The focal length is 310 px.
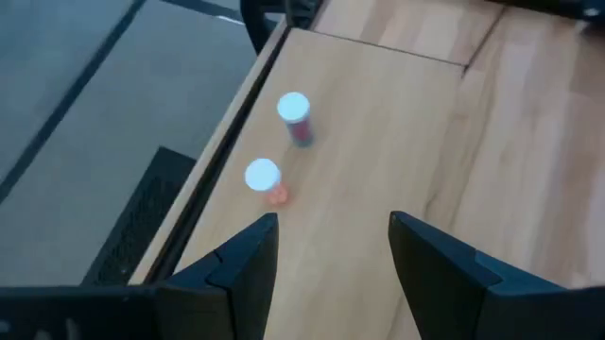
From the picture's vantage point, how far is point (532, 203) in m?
0.31

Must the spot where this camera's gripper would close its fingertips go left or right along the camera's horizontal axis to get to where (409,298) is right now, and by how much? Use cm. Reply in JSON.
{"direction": "right", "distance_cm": 2.0}

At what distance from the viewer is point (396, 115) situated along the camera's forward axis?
1.010ft

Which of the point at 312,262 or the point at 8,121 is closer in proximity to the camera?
the point at 312,262

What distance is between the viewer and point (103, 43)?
1616mm

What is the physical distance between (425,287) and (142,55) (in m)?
1.82

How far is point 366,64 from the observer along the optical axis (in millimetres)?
331

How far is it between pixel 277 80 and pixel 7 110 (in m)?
1.96

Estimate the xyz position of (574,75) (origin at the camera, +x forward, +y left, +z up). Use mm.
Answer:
(344, -305, 111)

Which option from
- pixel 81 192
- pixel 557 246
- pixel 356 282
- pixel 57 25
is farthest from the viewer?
pixel 57 25

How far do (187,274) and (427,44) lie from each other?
40.7 centimetres

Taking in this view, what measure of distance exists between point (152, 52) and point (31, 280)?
1163mm

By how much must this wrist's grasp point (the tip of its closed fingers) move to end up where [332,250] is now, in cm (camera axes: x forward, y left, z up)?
(16.5, -1.4, -5.1)

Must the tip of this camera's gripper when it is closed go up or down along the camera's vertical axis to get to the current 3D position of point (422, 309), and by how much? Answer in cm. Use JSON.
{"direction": "down", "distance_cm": 1.8}

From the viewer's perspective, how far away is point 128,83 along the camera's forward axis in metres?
1.51

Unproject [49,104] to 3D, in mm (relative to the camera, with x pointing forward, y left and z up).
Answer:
(1539, 1302, 349)

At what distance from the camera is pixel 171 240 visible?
0.33 metres

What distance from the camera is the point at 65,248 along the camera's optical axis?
1.29m

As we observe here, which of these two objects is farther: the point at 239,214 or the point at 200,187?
the point at 200,187

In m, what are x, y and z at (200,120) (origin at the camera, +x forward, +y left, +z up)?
(1.379, 0.473, 0.238)

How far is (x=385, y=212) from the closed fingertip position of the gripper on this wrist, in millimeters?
182

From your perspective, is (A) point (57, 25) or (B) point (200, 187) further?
(A) point (57, 25)

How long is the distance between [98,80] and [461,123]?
5.785 feet

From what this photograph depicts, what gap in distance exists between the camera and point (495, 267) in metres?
0.07

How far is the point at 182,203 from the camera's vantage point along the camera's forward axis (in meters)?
0.34

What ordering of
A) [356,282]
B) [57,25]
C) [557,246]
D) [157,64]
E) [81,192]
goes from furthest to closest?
[57,25], [157,64], [81,192], [557,246], [356,282]

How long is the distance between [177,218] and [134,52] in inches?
62.49
